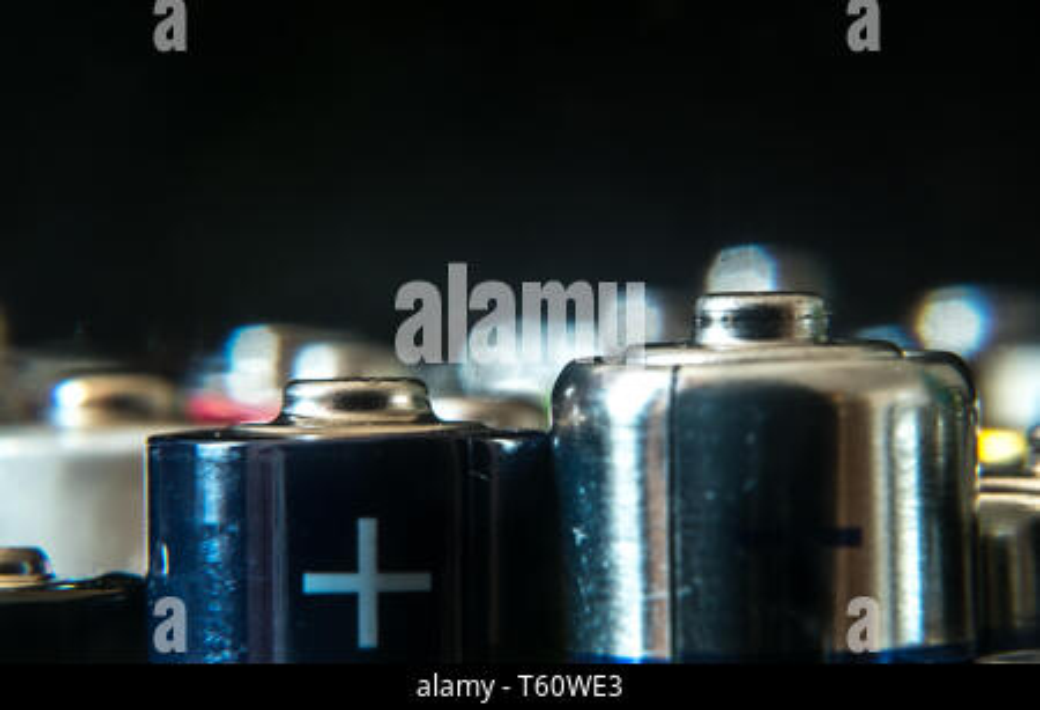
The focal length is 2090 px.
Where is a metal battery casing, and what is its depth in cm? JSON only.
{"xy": [766, 493], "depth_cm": 7.1}
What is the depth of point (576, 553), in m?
0.075
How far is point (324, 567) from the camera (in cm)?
7.4
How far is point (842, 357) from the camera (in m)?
0.072
